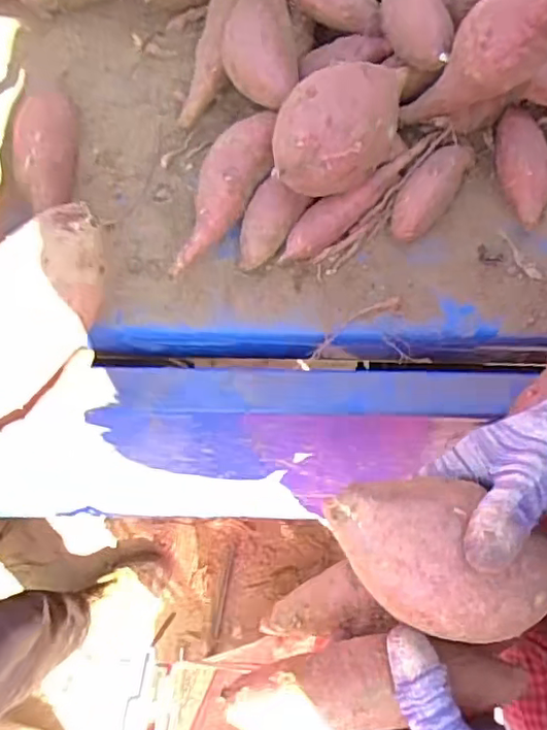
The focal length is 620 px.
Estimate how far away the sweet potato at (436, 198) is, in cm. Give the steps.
Edge pixels: (469, 146), (395, 239)
Real span ~ 9.6 cm
Span in the image = sqrt((469 - 395)**2 + (239 - 146)**2) = 119 px
Depth = focal length * real span / span in the image = 620 * 9.6 / 119 = 50.0 cm
